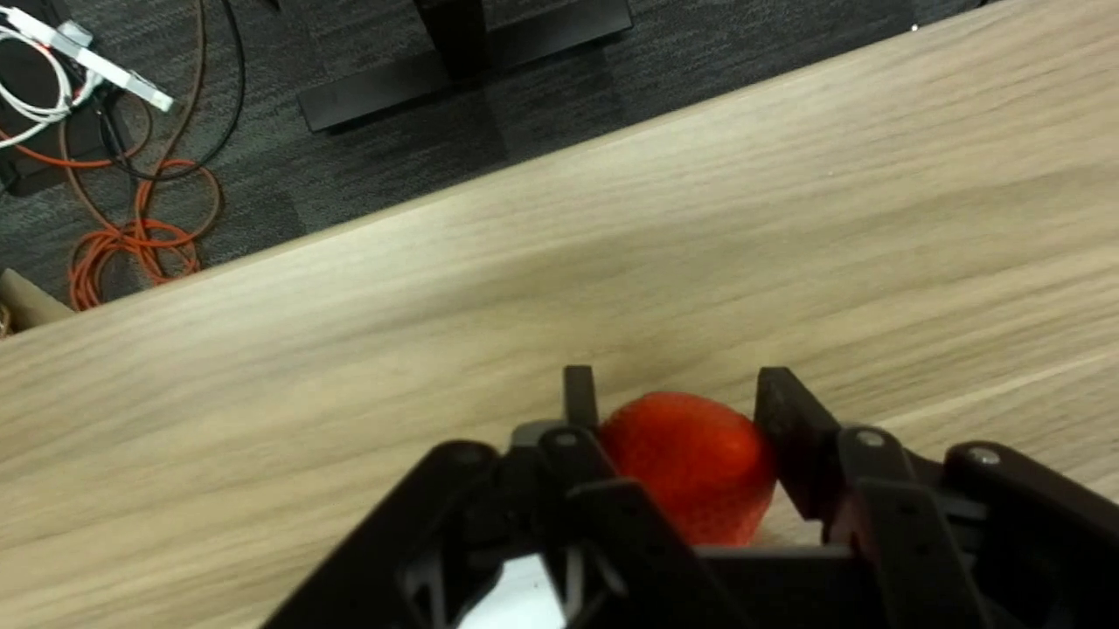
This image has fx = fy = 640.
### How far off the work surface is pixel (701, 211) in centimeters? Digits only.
0.0

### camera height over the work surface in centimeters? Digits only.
21.1

